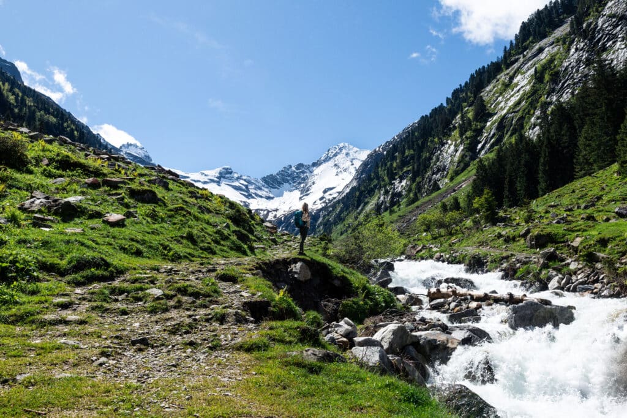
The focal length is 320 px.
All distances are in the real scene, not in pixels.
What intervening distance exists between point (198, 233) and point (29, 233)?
10610mm

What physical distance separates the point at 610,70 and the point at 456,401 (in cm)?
9753

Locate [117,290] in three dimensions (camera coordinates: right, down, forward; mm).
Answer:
(-7835, 3251, 12695)

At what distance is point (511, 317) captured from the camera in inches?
712

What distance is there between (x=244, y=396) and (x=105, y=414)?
9.21 ft

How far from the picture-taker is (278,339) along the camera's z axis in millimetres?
11164

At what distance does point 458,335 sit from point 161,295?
47.2ft

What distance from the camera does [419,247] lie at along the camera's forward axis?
66500mm

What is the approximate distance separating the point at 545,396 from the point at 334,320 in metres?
10.3

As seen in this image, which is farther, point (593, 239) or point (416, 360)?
point (593, 239)

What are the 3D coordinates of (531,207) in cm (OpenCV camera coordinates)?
(3917, -22, 5706)

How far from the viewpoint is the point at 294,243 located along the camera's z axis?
40781mm

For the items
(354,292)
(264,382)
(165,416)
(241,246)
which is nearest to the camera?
(165,416)

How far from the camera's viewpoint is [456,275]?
40.7 metres

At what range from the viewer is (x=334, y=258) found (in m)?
37.1

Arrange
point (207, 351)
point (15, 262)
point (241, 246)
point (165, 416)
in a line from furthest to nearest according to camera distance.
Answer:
point (241, 246)
point (15, 262)
point (207, 351)
point (165, 416)

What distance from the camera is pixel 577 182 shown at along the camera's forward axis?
59469 mm

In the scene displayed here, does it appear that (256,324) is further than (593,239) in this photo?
No

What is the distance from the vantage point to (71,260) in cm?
1342

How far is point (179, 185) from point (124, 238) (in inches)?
798

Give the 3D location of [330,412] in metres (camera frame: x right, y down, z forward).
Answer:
(0.42, 4.85, 7.58)

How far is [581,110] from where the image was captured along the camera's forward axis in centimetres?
7906

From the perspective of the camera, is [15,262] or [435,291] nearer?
[15,262]
